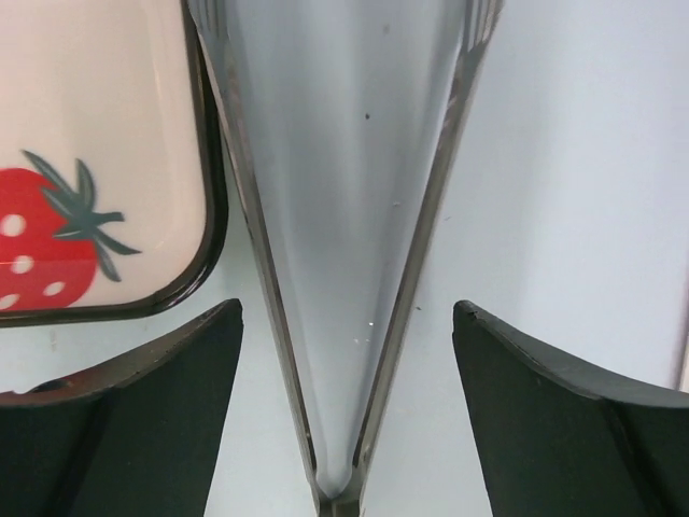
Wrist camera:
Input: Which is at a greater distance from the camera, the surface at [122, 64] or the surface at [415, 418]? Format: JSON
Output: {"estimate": "surface at [415, 418]"}
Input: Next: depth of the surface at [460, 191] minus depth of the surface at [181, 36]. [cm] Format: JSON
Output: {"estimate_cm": 3.1}
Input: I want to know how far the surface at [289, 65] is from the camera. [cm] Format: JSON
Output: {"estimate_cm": 16.2}
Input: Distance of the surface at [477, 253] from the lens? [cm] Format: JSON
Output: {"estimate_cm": 19.0}
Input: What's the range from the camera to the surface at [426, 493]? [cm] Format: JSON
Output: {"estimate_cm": 22.4}
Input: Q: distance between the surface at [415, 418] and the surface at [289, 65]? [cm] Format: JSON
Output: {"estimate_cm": 17.2}
